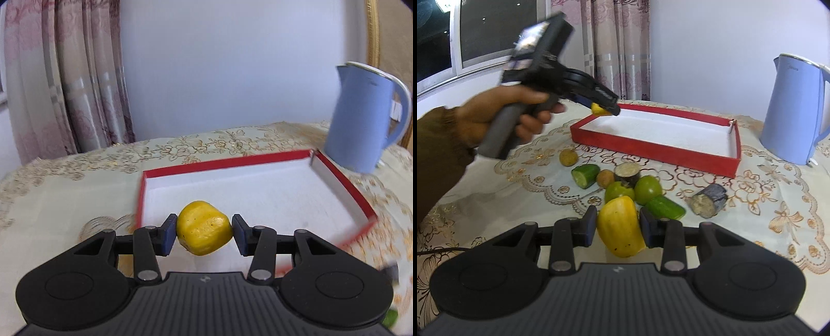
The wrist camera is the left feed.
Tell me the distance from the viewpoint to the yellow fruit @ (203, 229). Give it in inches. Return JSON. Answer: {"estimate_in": 5.1}
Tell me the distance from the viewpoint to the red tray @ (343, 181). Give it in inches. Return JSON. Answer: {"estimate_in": 10.3}
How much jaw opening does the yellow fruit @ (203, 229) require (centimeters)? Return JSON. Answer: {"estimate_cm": 4.0}
